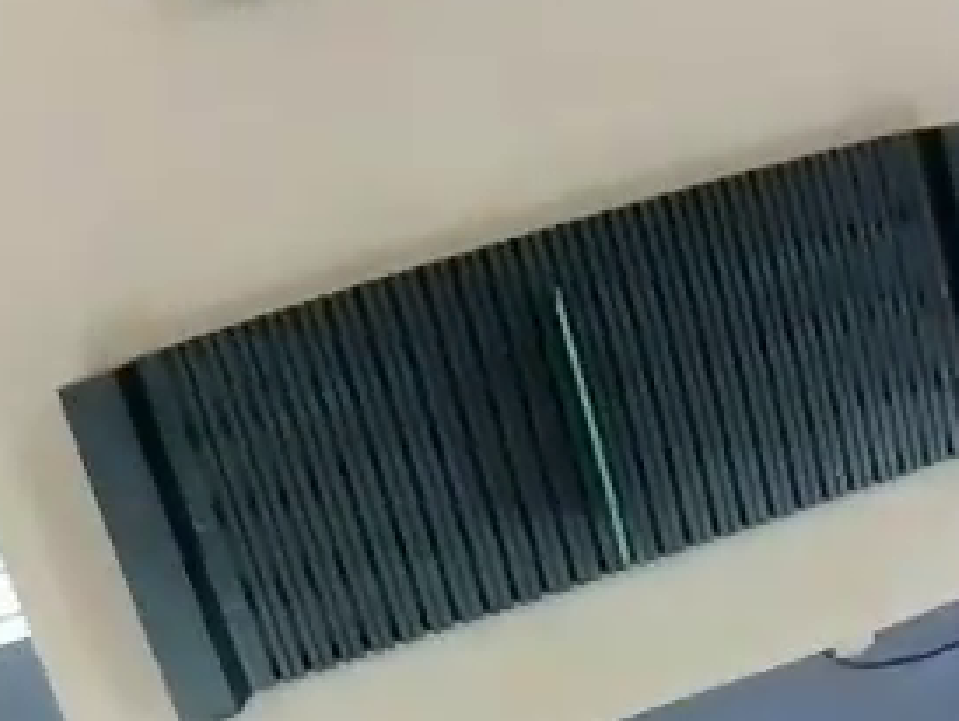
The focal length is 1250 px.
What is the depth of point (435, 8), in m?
0.576
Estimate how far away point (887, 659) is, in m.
1.715
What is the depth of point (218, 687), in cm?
59.4
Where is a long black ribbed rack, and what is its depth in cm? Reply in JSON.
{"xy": [379, 488], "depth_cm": 60.9}
